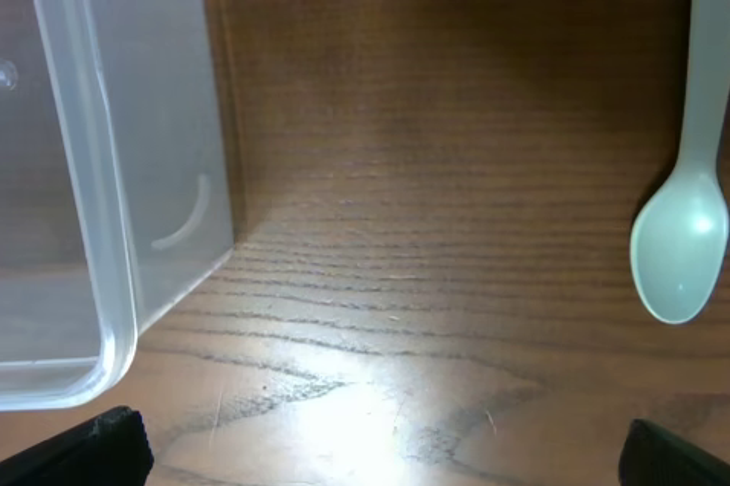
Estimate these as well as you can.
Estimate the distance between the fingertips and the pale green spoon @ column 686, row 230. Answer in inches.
5.8

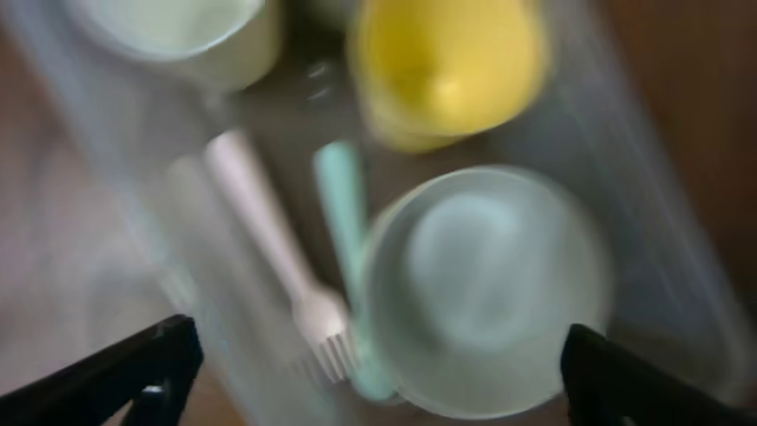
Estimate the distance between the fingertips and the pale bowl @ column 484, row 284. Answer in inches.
4.9

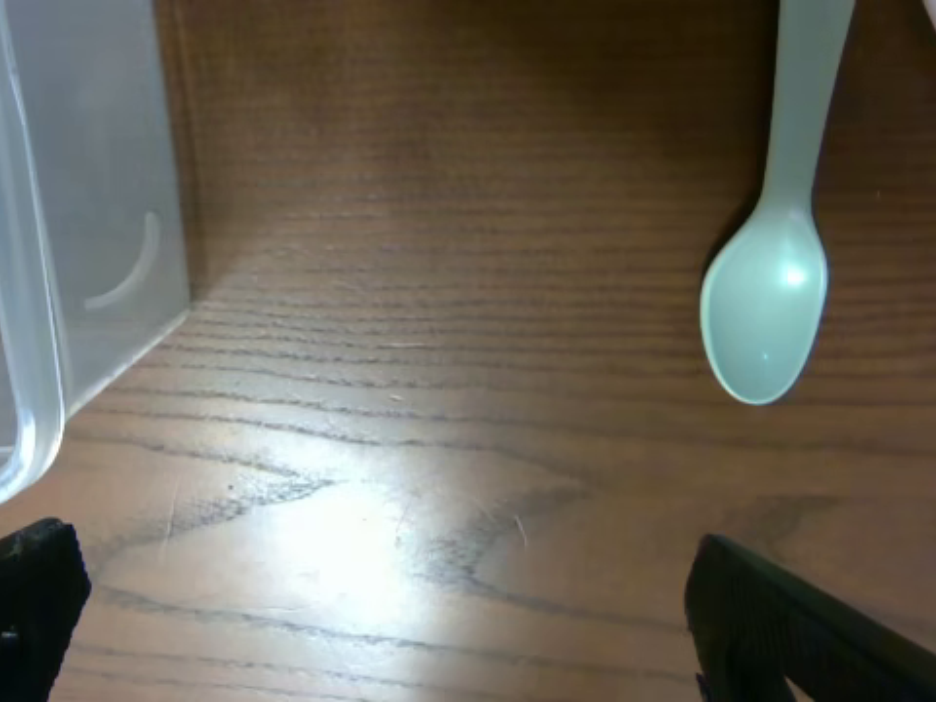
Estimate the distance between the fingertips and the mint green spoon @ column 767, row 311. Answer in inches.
5.8

